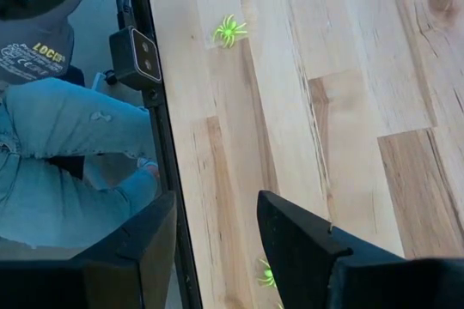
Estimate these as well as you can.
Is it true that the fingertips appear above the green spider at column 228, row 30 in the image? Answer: no
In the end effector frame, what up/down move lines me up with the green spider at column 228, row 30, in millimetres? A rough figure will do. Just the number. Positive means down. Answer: -74
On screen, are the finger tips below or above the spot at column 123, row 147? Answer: below
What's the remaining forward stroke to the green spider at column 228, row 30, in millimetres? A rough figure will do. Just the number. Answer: 210
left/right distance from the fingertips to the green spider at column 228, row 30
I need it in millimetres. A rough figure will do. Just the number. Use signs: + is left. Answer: -23
